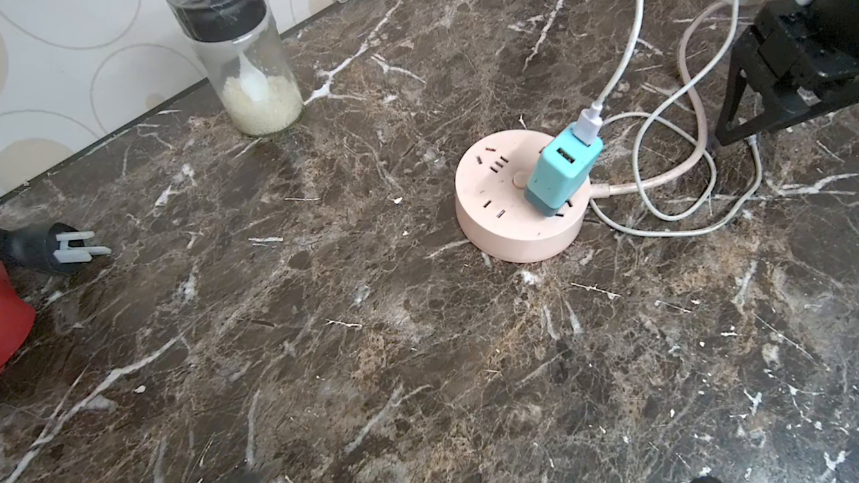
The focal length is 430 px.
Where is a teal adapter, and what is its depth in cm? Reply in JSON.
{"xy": [568, 158], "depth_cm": 26.8}
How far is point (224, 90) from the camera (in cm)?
35.7
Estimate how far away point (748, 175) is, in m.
0.36
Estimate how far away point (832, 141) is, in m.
0.38
